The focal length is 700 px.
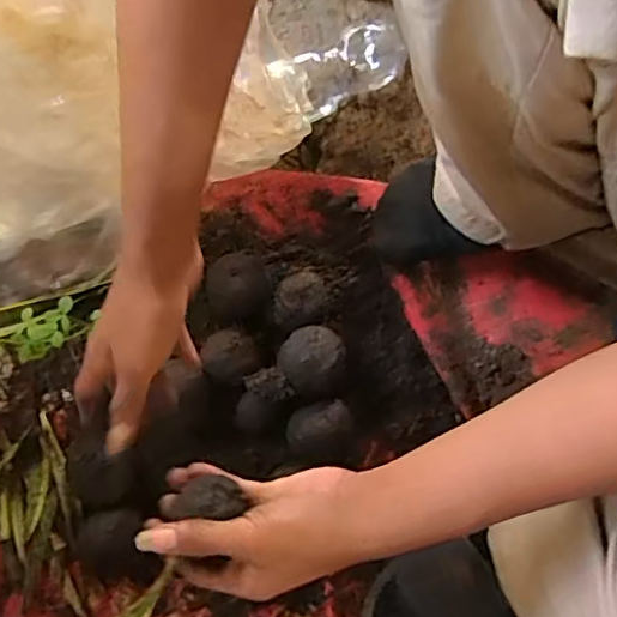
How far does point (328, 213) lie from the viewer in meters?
0.67

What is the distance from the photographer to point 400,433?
2.104ft

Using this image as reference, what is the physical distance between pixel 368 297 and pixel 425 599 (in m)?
0.27

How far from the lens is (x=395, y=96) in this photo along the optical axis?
707 mm

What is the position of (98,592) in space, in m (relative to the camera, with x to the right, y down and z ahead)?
(-0.186, 0.252, 0.625)

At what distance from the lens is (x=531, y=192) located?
0.47 m

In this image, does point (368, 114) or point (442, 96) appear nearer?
point (442, 96)

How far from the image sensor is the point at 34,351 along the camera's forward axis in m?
0.58

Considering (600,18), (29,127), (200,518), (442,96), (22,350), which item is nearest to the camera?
(600,18)

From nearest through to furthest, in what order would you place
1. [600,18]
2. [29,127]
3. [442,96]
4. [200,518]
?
1. [600,18]
2. [442,96]
3. [200,518]
4. [29,127]

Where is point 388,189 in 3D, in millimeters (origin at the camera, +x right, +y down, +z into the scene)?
(73, -108, 640)

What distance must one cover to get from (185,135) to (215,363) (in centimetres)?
28.5

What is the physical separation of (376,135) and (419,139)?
43mm

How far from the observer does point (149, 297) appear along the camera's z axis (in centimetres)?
38.8

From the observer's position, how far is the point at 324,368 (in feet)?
1.96

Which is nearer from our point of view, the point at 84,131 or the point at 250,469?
the point at 84,131

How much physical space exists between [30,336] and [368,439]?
0.31 metres

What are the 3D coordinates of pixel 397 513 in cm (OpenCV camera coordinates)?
(4.7, 10.9, 37.6)

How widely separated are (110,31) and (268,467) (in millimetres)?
380

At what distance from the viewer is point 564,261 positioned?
65.0 centimetres

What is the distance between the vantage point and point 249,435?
0.64m

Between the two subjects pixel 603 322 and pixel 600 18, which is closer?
pixel 600 18

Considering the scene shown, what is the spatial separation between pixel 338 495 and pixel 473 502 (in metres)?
0.07
